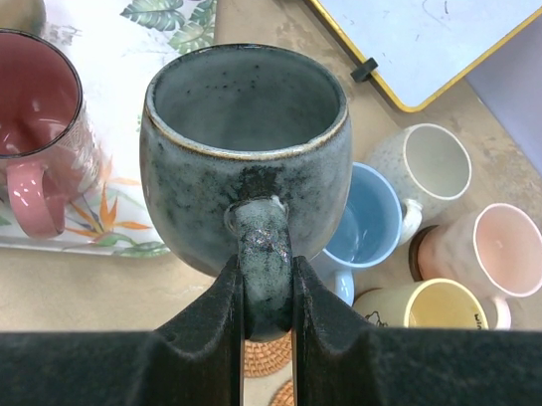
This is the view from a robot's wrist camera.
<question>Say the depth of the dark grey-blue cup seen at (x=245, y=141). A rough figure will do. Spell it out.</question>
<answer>twenty centimetres</answer>
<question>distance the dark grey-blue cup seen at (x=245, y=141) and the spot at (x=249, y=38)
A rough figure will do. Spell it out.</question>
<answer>thirty centimetres</answer>
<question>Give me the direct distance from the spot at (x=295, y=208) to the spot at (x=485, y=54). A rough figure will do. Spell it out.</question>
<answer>forty-two centimetres</answer>
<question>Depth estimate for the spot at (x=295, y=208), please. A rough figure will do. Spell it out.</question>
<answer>fourteen centimetres</answer>
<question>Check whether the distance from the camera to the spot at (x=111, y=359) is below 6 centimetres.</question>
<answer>yes</answer>
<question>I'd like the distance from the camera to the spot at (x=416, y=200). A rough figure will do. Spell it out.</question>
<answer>thirty-six centimetres</answer>
